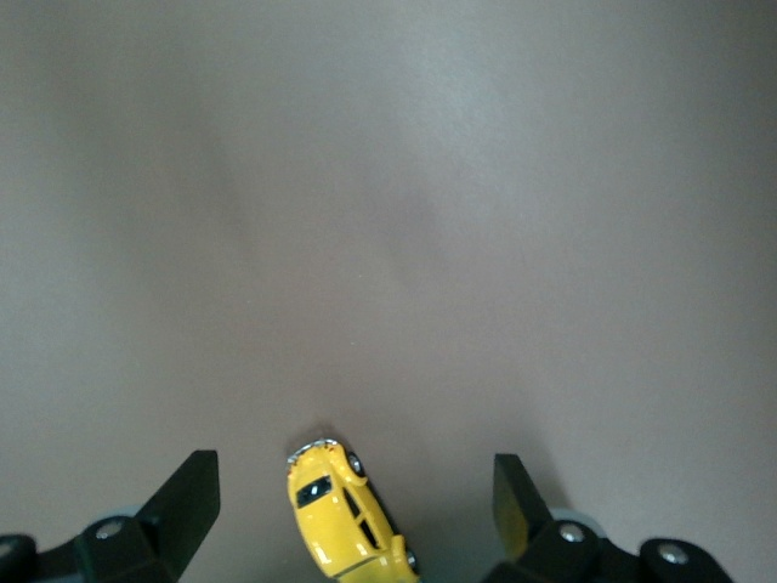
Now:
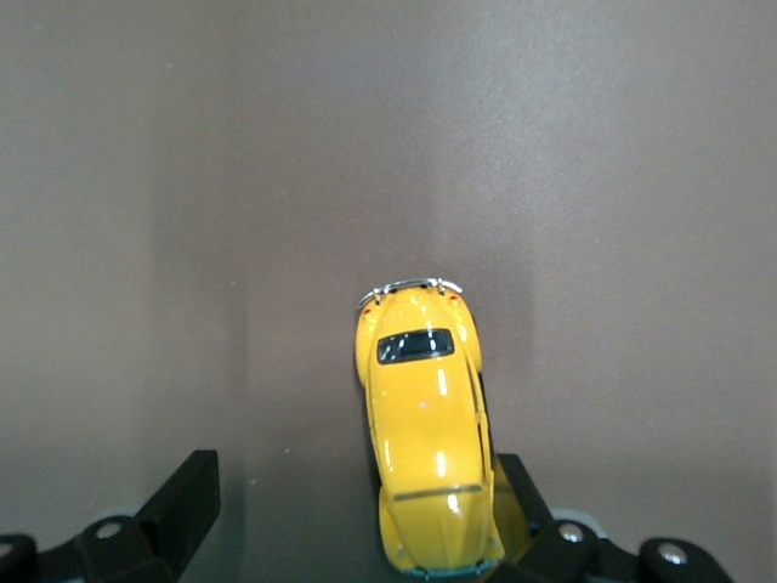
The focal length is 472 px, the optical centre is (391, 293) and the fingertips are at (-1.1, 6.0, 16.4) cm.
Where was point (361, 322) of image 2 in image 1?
[288, 481]
